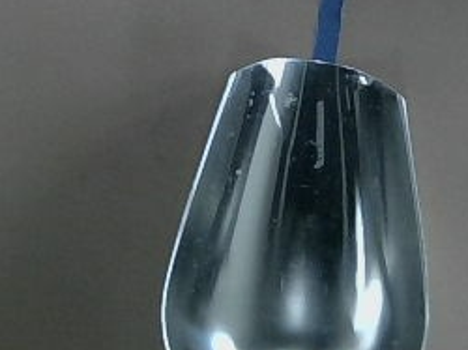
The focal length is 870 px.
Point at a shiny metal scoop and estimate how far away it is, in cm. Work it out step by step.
Pixel: (294, 292)
Opposite edges: (165, 287), (424, 287)
Size in pixels = 424 - 165 = 259 px
Real size: about 9.8 cm
Depth = focal length * real size / size in pixels = 870 * 9.8 / 259 = 32.9 cm
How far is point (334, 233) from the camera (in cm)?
32.7
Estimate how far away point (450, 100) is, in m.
0.357
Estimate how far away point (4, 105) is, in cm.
36.5
